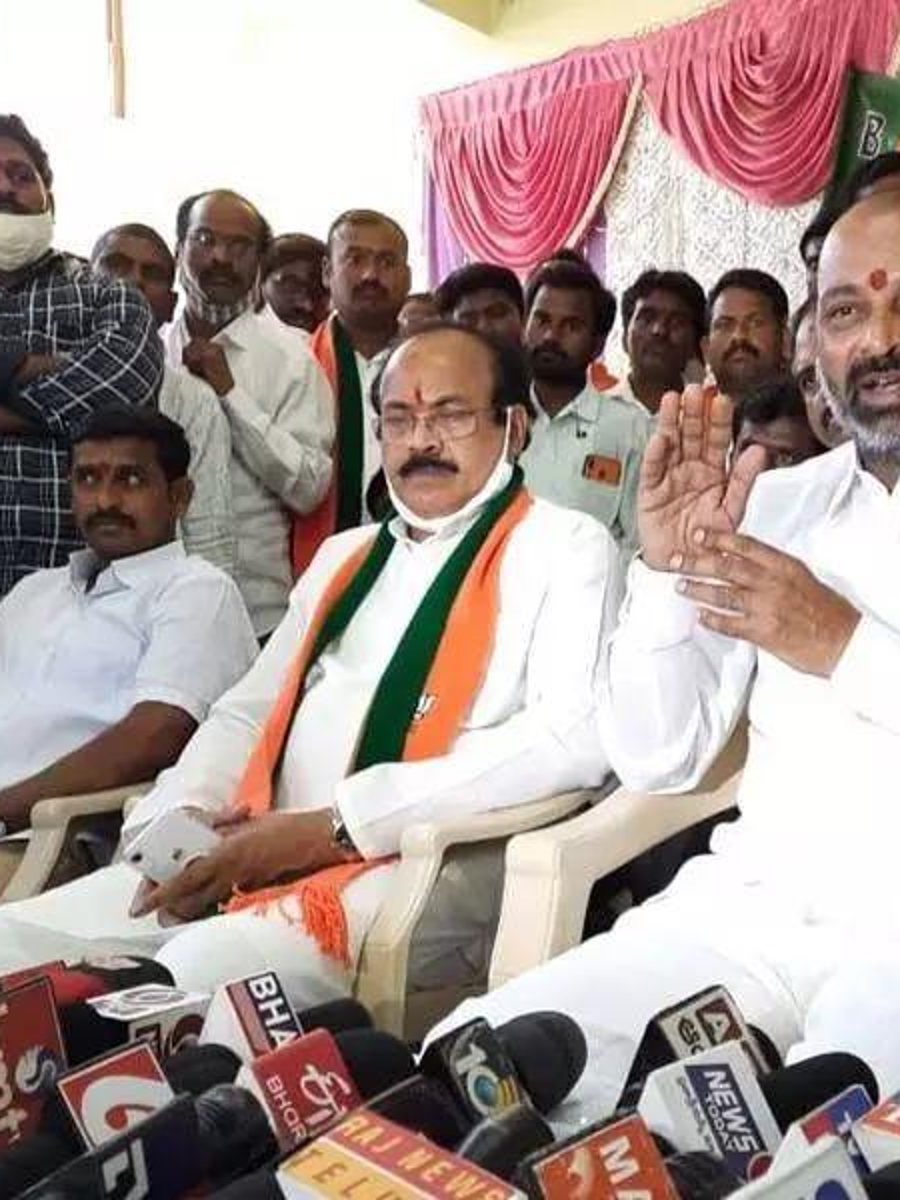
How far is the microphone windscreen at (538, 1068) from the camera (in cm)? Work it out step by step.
Edges: (515, 1018), (560, 1108)
Actual span across the view ~ 8.0 cm
Span in the image = sqrt((560 - 515)**2 + (1108 - 1018)**2) = 101 px
Focal length ~ 1560 px
Distance = focal length * actual span / span in the image = 1560 * 8.0 / 101 = 123.6 cm
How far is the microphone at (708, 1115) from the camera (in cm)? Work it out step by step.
Edges: (705, 1050), (752, 1174)
Actual span across the view ~ 8.4 cm
Span in the image = sqrt((752 - 705)**2 + (1174 - 1050)**2) = 133 px
Distance = focal length * actual span / span in the image = 1560 * 8.4 / 133 = 98.5 cm
